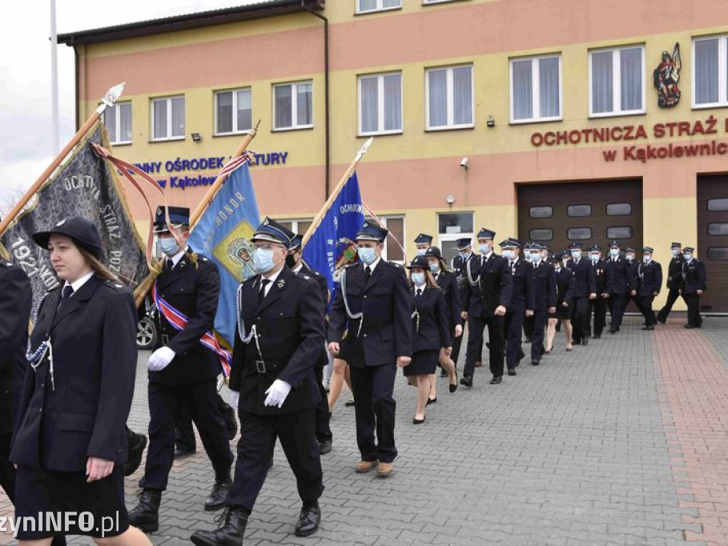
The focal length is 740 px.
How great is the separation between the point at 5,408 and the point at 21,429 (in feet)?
2.94

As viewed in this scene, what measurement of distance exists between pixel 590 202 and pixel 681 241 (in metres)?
2.58

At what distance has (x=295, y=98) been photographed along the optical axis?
2288 centimetres

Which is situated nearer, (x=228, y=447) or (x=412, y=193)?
(x=228, y=447)

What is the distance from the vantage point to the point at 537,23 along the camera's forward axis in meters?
20.2

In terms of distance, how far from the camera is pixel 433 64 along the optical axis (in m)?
21.2

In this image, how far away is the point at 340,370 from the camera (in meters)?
8.47

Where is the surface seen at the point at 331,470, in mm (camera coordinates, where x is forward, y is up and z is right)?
(6606, -1774, -288)

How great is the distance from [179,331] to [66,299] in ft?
6.76

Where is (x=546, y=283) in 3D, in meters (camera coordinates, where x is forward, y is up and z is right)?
(13.87, -0.20, 3.43)

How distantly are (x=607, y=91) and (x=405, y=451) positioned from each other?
1564 centimetres

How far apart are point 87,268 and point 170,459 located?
2.19 m

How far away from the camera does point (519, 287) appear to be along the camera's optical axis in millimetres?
12373

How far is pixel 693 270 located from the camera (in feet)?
59.3

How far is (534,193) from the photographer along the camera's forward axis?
2105 cm

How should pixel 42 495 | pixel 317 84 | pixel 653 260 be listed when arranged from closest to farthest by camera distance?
1. pixel 42 495
2. pixel 653 260
3. pixel 317 84

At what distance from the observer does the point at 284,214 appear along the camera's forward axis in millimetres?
22875

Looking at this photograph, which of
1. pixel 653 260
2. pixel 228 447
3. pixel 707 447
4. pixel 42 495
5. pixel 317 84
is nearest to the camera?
pixel 42 495

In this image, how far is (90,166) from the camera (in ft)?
19.4

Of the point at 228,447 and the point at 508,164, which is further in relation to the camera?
the point at 508,164

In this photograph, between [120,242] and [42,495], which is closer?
[42,495]

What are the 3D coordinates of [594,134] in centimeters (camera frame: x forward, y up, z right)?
(1984, 371, 619)

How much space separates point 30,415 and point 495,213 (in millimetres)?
18195
